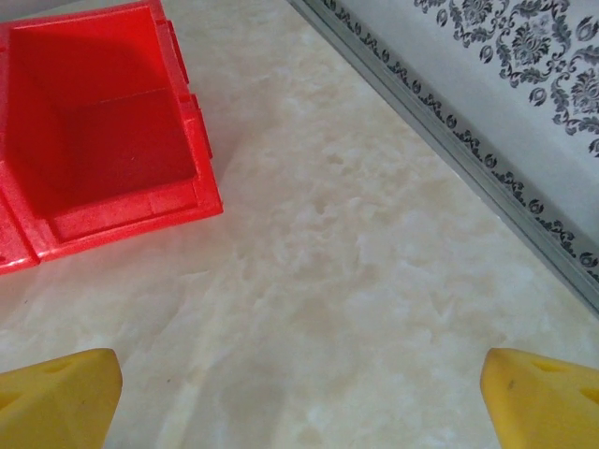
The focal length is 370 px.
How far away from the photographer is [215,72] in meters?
0.366

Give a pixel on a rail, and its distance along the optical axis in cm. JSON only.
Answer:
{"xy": [449, 140], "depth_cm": 36.3}

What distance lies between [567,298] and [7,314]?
38.6 centimetres

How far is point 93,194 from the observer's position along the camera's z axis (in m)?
0.288

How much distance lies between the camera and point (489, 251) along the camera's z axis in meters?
0.272

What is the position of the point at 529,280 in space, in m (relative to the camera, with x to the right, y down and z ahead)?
(0.164, 0.037, 0.261)

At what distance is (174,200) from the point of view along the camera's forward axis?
24.1cm

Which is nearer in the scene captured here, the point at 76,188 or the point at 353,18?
the point at 76,188

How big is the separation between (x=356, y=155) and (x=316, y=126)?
0.047 metres

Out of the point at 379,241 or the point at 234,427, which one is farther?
the point at 379,241

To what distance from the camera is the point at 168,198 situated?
0.782ft

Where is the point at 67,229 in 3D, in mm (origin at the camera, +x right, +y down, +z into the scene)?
(-145, 1, 229)

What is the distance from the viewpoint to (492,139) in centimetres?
34.4

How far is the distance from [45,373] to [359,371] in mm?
190

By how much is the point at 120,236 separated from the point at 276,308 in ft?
0.377

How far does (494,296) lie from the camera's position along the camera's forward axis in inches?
10.05

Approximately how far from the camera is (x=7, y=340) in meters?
0.239
